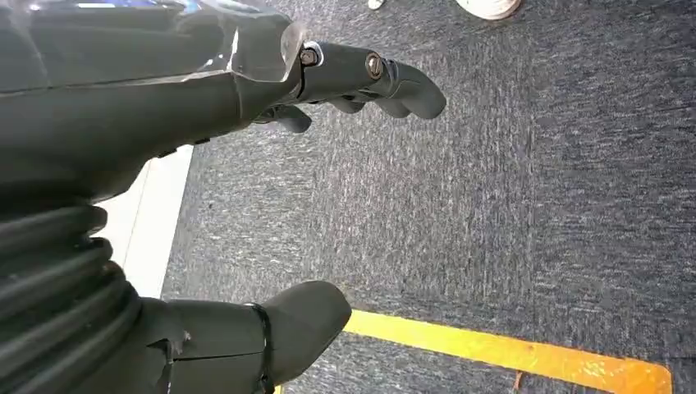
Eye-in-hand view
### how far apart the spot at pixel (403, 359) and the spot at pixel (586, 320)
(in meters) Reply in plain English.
distance from the spot at pixel (403, 359) to the spot at pixel (586, 320) is roughly 0.298 m

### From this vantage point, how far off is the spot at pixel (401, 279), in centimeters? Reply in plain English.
The estimated depth of the spot at pixel (401, 279) from the camera is 65.6 cm.

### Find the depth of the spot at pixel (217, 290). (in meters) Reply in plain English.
The spot at pixel (217, 290) has a depth from the camera of 0.957 m.

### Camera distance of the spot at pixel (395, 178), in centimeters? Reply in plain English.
From the viewpoint of this photo, the spot at pixel (395, 178) is 70.6 cm away.

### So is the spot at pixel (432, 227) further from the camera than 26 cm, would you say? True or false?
True.

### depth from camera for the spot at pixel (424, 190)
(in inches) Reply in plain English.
In camera coordinates, the spot at pixel (424, 190) has a depth of 26.2 in.

